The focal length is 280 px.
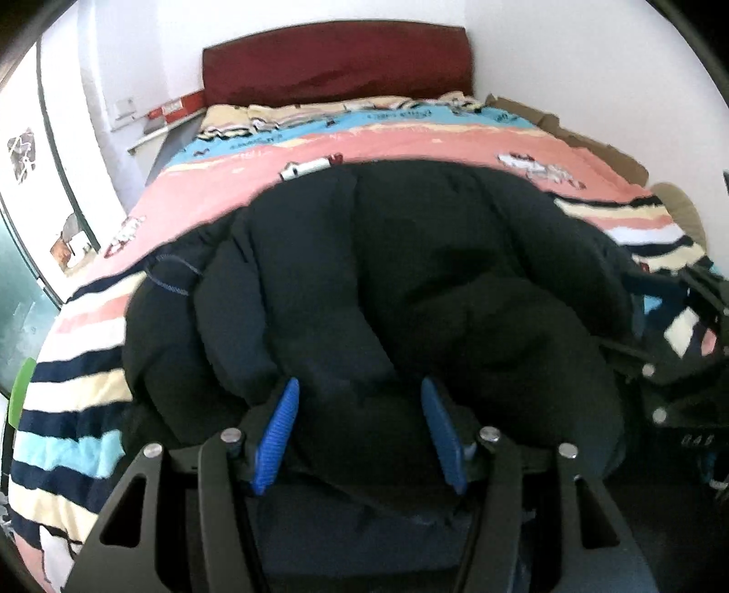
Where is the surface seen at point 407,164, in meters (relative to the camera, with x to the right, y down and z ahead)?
(0.030, -0.090, 0.160)

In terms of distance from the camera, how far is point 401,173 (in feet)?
0.508

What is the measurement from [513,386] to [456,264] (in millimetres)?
63

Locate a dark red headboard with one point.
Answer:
(337,59)

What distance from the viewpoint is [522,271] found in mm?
127

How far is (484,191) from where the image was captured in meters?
0.141

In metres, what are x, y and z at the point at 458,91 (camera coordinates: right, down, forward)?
(0.550, -1.214, 1.157)

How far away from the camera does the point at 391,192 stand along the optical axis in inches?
5.79

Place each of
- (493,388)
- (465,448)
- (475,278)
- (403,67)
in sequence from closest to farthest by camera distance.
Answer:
(465,448) < (493,388) < (475,278) < (403,67)

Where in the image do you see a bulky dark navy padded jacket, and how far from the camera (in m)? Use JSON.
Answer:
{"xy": [433, 283], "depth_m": 0.125}

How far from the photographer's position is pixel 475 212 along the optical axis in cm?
13.5

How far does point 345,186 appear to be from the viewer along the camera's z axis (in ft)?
0.520

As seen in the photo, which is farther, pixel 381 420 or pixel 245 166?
pixel 245 166

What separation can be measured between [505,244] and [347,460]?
0.418 feet

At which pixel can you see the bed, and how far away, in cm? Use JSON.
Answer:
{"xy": [219, 183], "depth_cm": 52.8}

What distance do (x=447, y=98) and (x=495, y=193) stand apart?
4.876ft

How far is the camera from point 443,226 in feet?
0.434

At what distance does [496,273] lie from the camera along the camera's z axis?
121 mm

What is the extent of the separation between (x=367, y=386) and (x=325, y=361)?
21 mm

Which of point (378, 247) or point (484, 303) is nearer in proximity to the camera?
point (484, 303)
